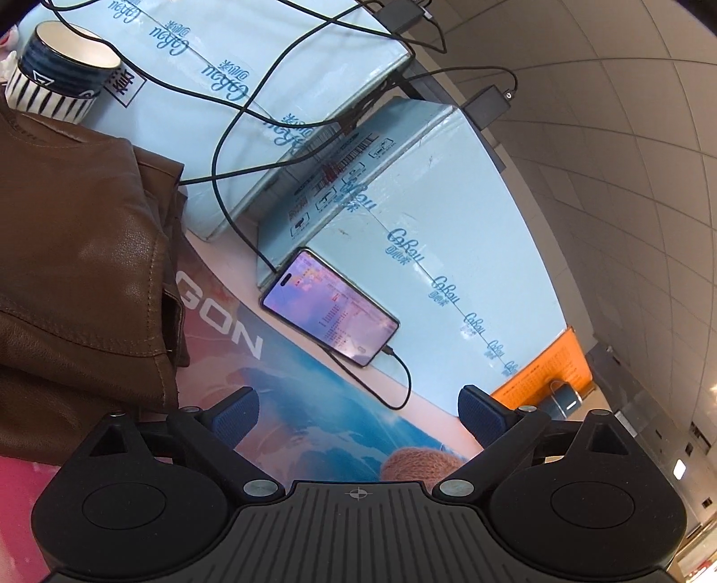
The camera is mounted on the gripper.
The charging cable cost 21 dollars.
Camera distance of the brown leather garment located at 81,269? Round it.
11 centimetres.
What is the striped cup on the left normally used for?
Holding drinks
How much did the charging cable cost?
The charging cable cost 21 dollars.
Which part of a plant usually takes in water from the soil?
The roots
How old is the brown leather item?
I can't tell its age from the photo.
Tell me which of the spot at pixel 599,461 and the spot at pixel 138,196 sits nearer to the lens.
The spot at pixel 599,461.
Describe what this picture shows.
A gripper points at a cluttered table with a lit-up phone plugged into a cable, pale blue boxes with blue writing, black cables and a brown leather item.
